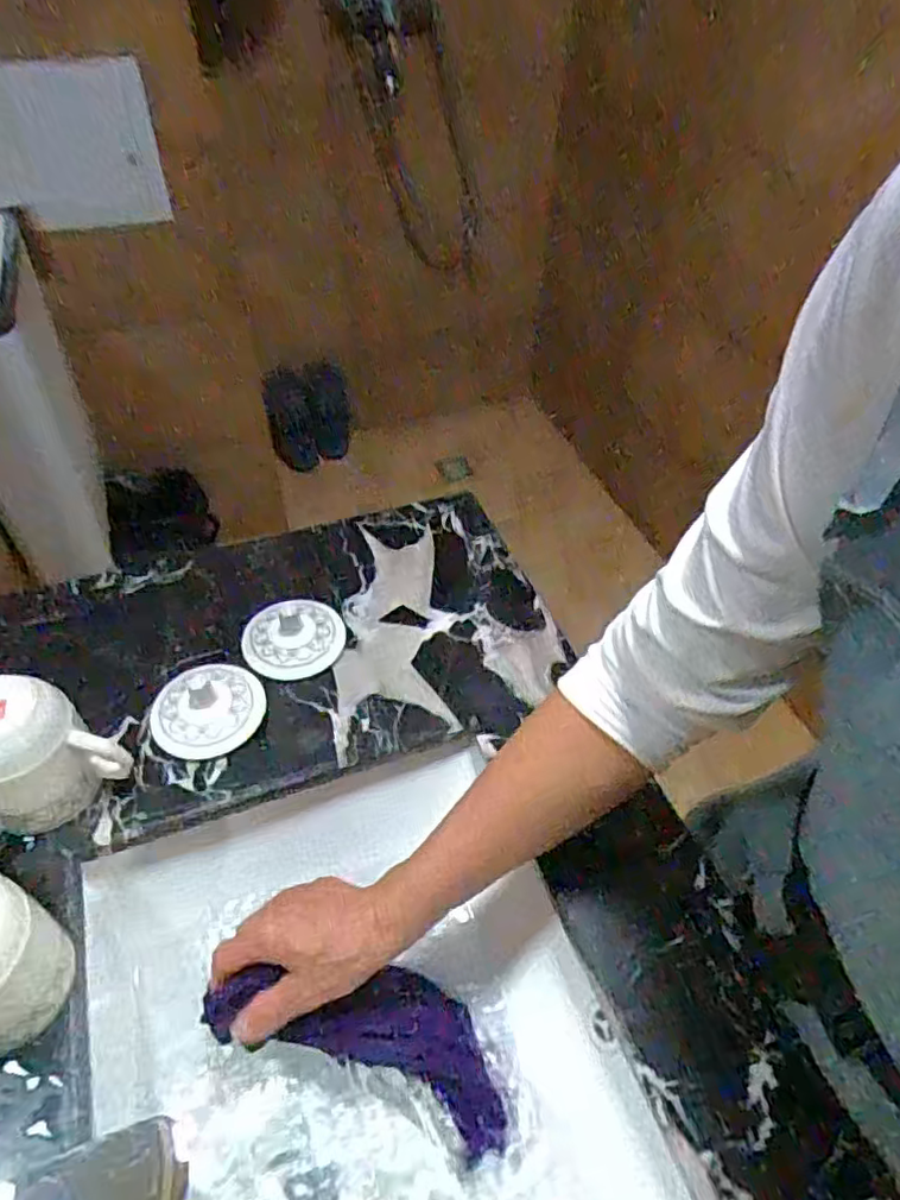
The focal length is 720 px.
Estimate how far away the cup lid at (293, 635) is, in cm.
61.3
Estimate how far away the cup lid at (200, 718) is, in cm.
56.7
